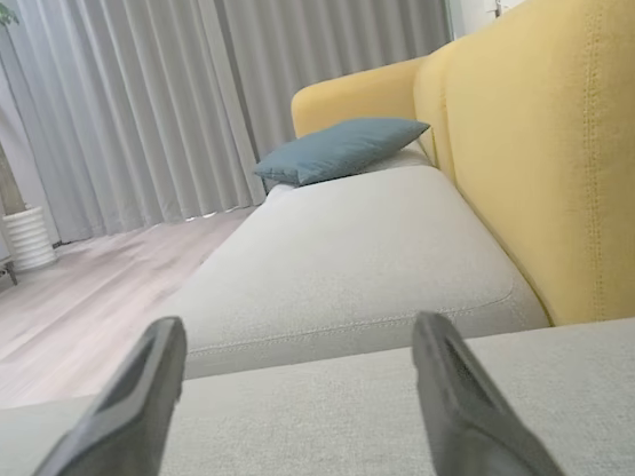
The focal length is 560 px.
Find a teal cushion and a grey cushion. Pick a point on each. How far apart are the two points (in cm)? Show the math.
Teal cushion: at (333, 152), depth ≈ 174.9 cm
Grey cushion: at (368, 250), depth ≈ 85.5 cm
Offset in the image plane ≈ 36.4 cm
Depth offset = 174.9 - 85.5 = 89.4 cm
Distance = sqrt(offset in the image plane^2 + depth offset^2) = sqrt(36.4^2 + 89.4^2) = 96.5 cm
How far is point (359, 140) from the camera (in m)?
1.775
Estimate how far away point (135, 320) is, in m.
2.020
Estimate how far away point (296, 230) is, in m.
1.089
